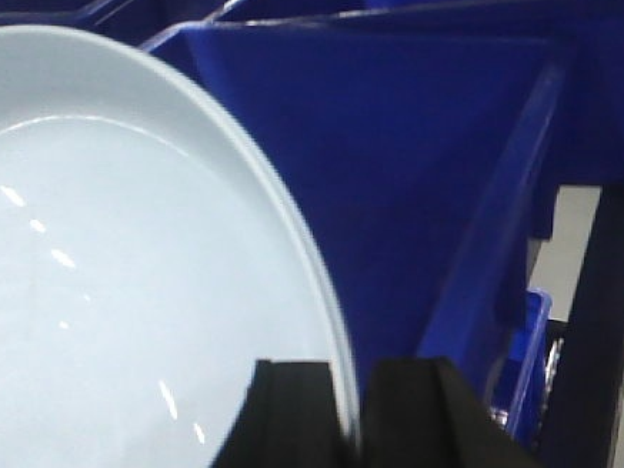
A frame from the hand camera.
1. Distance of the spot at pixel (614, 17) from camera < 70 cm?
yes
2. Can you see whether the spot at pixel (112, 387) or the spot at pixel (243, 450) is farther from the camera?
the spot at pixel (112, 387)
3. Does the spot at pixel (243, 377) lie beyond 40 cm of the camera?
no
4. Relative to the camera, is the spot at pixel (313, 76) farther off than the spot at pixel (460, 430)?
yes
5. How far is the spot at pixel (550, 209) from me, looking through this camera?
57.9 cm
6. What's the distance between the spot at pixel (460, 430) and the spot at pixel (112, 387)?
9.6 cm
